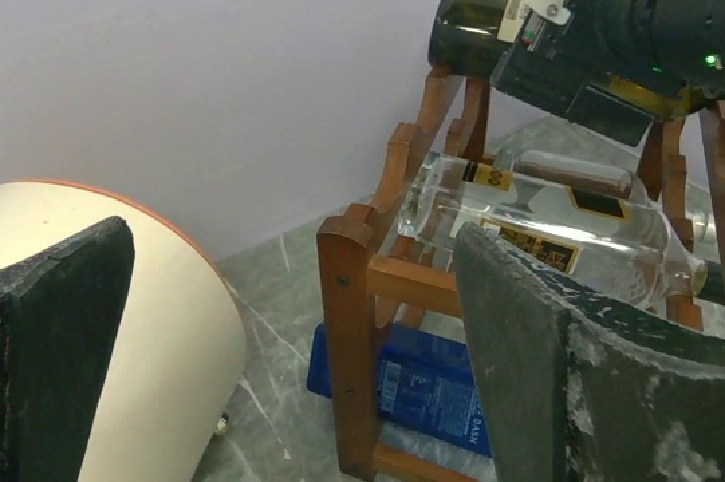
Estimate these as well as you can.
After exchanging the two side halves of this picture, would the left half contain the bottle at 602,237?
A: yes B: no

A

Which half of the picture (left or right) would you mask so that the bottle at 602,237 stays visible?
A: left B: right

A

